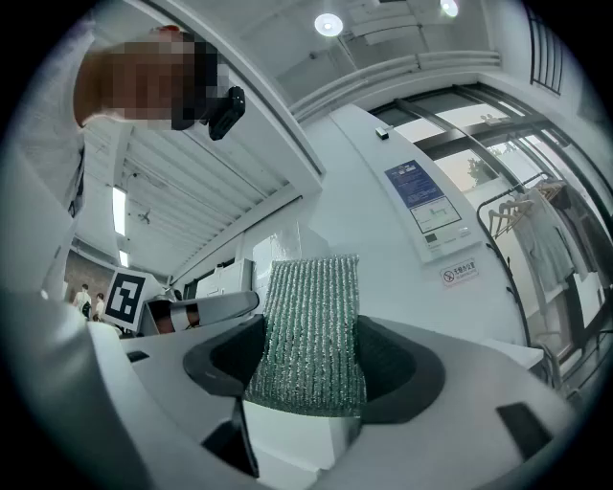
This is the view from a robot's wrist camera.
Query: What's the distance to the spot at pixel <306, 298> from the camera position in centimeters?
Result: Seen from the camera, the spot at pixel <306, 298> lies at a depth of 9.8 cm.
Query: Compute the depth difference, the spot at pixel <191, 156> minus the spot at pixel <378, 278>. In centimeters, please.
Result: In this image, the spot at pixel <191, 156> is behind the spot at pixel <378, 278> by roughly 27.8 cm.
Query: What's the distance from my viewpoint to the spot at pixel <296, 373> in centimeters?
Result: The depth of the spot at pixel <296, 373> is 7.1 cm.
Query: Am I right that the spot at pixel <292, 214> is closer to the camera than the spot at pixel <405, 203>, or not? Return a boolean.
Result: False
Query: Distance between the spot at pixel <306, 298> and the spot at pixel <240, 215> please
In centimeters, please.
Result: A straight line from the spot at pixel <306, 298> to the spot at pixel <240, 215> would be 217.1 cm long.
